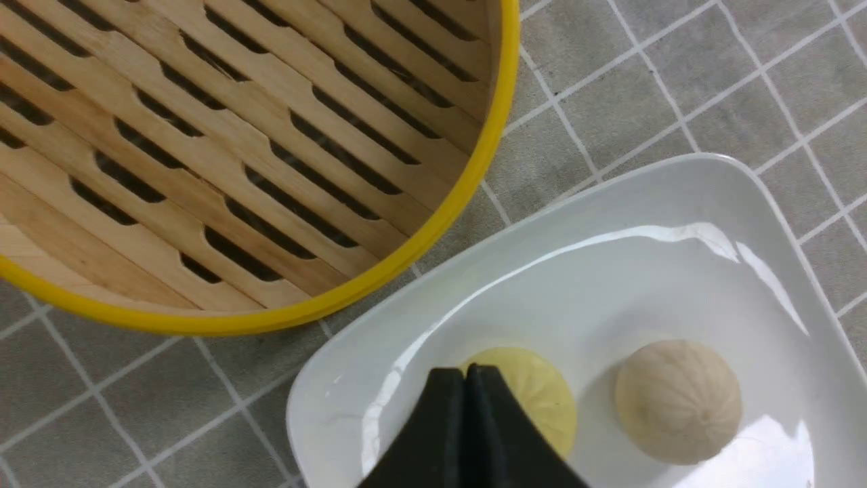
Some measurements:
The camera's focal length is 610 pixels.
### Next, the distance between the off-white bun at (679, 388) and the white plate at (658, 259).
6.4 cm

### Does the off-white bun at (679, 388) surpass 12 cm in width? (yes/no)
No

